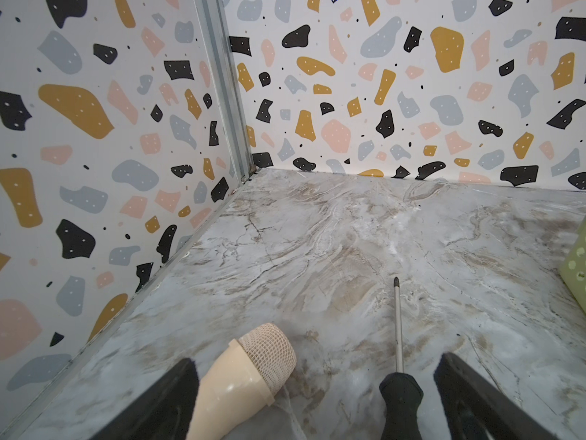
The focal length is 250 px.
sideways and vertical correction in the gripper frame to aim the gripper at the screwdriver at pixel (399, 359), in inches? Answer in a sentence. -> Aligning the claw with the screwdriver at pixel (399, 359) in the gripper frame takes 2.6 inches to the right and 3.8 inches down.
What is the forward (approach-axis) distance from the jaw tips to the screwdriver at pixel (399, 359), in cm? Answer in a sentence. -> Along the tool axis, the screwdriver at pixel (399, 359) sits beyond the tool tip by 7.1 centimetres.
